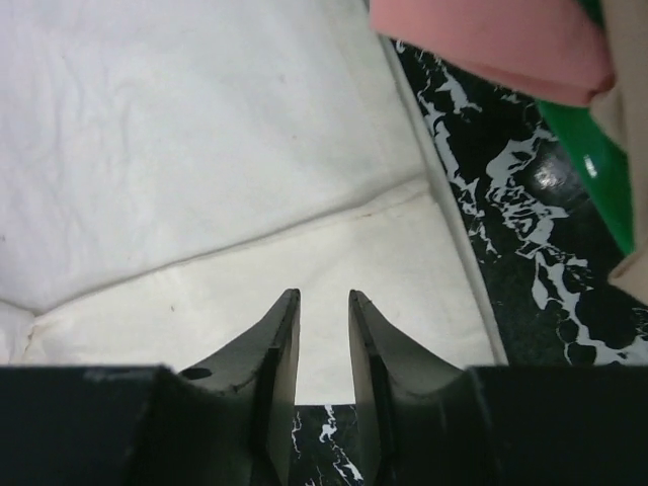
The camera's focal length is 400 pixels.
Question: Distance from camera: which is greater, the spot at (267, 425) or the spot at (551, 135)?
Answer: the spot at (551, 135)

Question: How far is the spot at (590, 251) to the spot at (430, 144)?
Answer: around 8.8 cm

Question: Where along the depth axis is the spot at (420, 106), counting from the camera?
Answer: around 18.8 cm

Question: Can you tell how far the spot at (620, 217) is from the camera?
Answer: around 11.5 cm

Question: The spot at (430, 144) — depth?
Answer: around 19.2 cm

Question: Report the depth value at the spot at (531, 305).
Answer: around 19.9 cm

